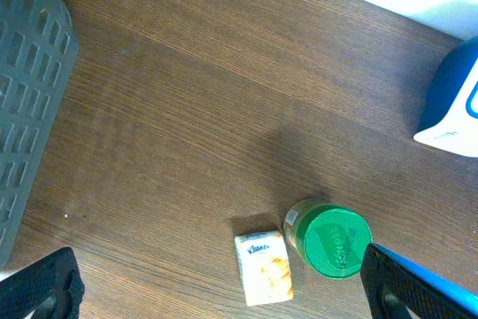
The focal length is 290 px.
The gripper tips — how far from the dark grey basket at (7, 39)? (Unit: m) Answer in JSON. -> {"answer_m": 0.239}
